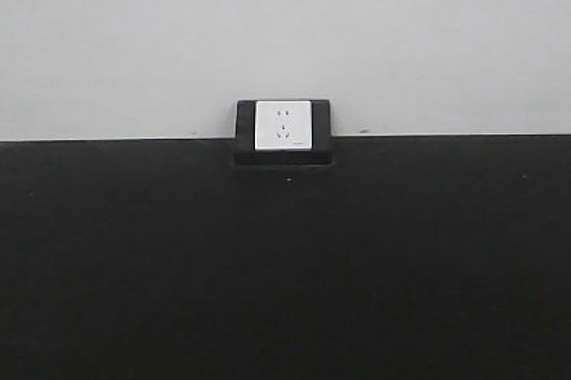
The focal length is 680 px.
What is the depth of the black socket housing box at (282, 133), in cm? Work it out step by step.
Edges: (234, 133), (330, 133)
Actual size ≈ 14.7 cm
Size in the image = 330 − 234 = 96 px
Depth = focal length × actual size ÷ size in the image = 680 × 14.7 ÷ 96 = 104.1 cm
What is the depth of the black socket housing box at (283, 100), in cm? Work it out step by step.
Edges: (237, 100), (329, 99)
Actual size ≈ 14.5 cm
Size in the image = √((329 − 237)² + (100 − 99)²) = 92 px
Depth = focal length × actual size ÷ size in the image = 680 × 14.5 ÷ 92 = 107.2 cm
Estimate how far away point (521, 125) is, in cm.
111.4
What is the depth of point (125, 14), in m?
1.013
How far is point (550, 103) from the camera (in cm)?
110.7
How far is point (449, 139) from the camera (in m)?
1.110
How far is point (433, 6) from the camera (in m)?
1.028
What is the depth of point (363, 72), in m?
1.070
